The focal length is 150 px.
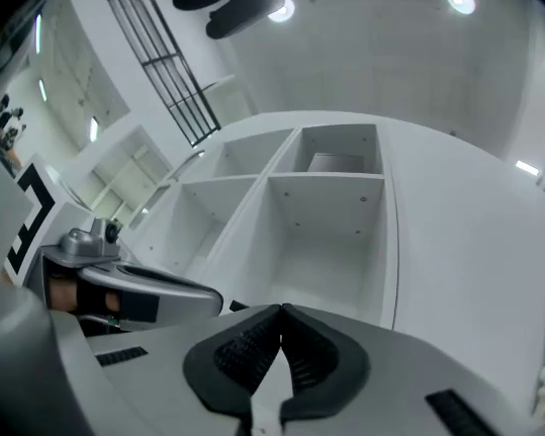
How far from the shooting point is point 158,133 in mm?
2026

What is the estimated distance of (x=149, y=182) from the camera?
9.968ft

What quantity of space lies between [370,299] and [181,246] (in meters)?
0.724

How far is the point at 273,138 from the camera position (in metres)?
0.665

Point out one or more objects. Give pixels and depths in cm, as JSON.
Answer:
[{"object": "shelf", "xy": [318, 210], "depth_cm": 41.6}]

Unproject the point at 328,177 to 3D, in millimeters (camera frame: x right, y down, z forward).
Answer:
(123, -91, 323)

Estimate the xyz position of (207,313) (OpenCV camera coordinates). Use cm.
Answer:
(-5.0, 7.2, 10.0)

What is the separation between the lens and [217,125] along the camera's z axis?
292.4 centimetres

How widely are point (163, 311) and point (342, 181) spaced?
355mm

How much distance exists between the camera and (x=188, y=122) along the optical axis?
2551mm

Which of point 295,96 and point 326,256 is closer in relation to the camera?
point 326,256

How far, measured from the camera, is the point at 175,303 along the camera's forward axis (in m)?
0.081

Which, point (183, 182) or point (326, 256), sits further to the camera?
point (183, 182)

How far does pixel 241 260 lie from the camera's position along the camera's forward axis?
0.322 meters

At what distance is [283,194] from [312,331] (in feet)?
1.219

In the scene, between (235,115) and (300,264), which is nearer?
(300,264)

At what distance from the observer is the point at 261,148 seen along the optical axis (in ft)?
2.405

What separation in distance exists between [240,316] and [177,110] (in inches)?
142.37
